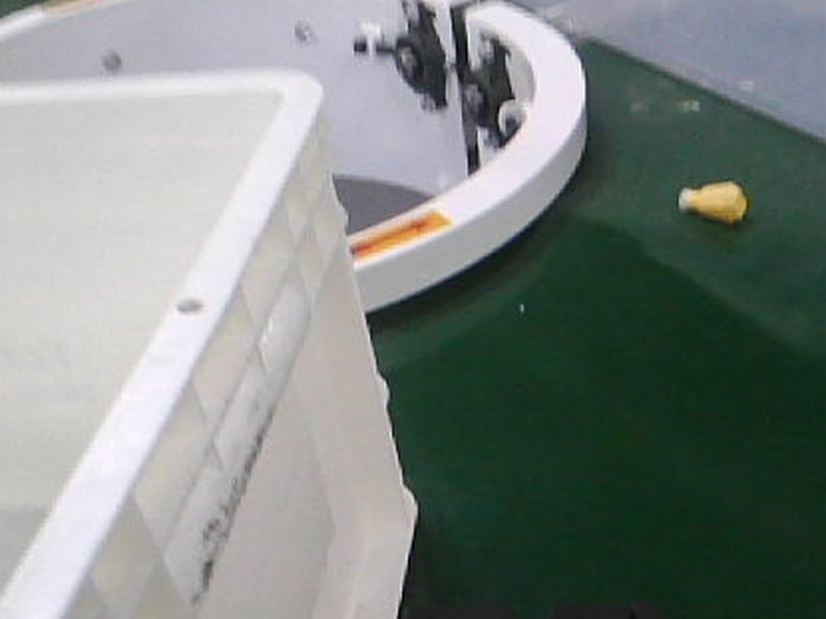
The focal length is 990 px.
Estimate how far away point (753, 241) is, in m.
0.642
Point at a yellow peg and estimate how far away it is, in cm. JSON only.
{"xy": [711, 204], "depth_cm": 66.7}
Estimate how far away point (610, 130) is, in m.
0.776
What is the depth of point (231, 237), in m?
0.272
